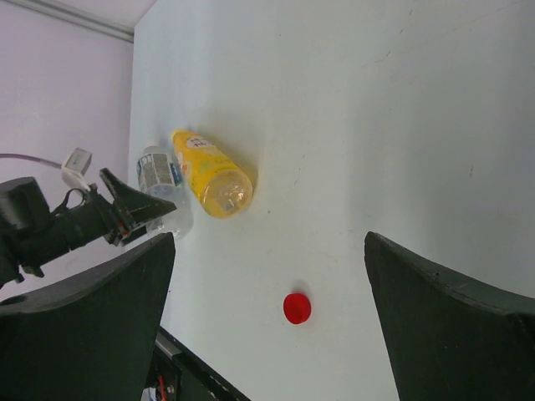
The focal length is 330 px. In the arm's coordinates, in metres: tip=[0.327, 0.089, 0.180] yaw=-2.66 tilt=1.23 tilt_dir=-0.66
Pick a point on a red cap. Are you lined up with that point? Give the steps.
Red cap: pixel (298, 308)
Spot straight below the gripper: (430, 241)
Offset right in the image ≈ -0.143 m
Offset up in the image ≈ -0.069 m
Image right, in the arm's axes = (cos(yaw), sin(yaw)) = (cos(-2.66), sin(-2.66)) = (-0.886, -0.463)
Image up, in the arm's axes = (-sin(yaw), cos(yaw)) = (0.463, -0.886)
Move = offset right × image right + offset up × image up = -0.143 × (-0.886, -0.463) + (-0.069) × (0.463, -0.886) = (0.095, 0.127) m
Goal = tip + move = (0.327, 0.089) + (0.095, 0.127) = (0.422, 0.216) m
Distance to move = √(0.095² + 0.127²) = 0.159 m
Lined up (within 0.02 m)? 0.159 ≥ 0.02, so no
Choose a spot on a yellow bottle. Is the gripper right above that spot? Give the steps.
Yellow bottle: pixel (221, 187)
Spot straight below the gripper: (430, 241)
Offset right in the image ≈ -0.221 m
Offset up in the image ≈ 0.068 m
Image right, in the arm's axes = (cos(yaw), sin(yaw)) = (cos(-2.66), sin(-2.66)) = (-0.886, -0.463)
Image up, in the arm's axes = (-sin(yaw), cos(yaw)) = (0.463, -0.886)
Move = offset right × image right + offset up × image up = -0.221 × (-0.886, -0.463) + 0.068 × (0.463, -0.886) = (0.227, 0.042) m
Goal = tip + move = (0.327, 0.089) + (0.227, 0.042) = (0.554, 0.131) m
Distance to move = √(0.227² + 0.042²) = 0.231 m
Lined up (within 0.02 m)? 0.231 ≥ 0.02, so no
